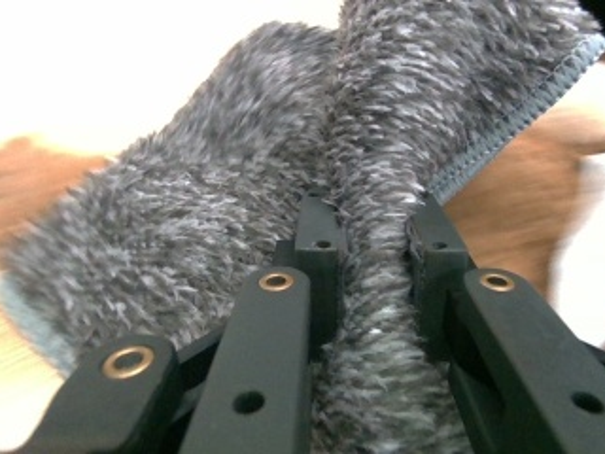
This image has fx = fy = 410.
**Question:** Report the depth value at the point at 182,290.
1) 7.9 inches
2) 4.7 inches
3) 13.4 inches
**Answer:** 2

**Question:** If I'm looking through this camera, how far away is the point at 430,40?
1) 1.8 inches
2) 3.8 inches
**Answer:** 2

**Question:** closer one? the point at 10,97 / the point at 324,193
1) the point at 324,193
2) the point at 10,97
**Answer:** 1

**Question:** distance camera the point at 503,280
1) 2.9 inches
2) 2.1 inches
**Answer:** 1

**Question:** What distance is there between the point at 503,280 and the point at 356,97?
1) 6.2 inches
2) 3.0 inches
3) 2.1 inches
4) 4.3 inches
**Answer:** 3

